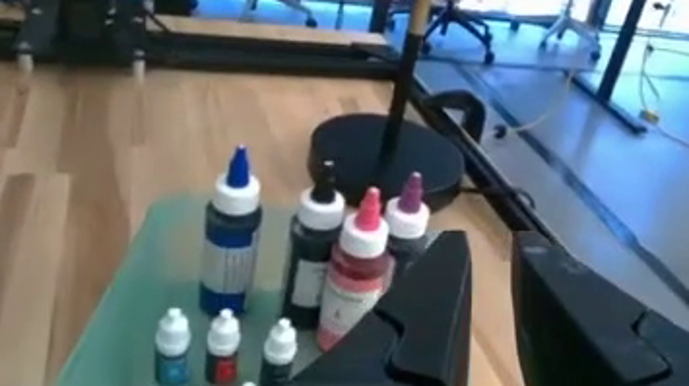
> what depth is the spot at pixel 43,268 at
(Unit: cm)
About 45.5 centimetres.
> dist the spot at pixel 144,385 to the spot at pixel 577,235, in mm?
About 1934 millimetres.
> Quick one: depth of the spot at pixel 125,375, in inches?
About 15.4 inches.
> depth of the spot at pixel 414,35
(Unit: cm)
About 55.2 centimetres.
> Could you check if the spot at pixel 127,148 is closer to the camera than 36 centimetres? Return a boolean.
False
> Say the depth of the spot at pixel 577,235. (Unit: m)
About 2.092 metres.
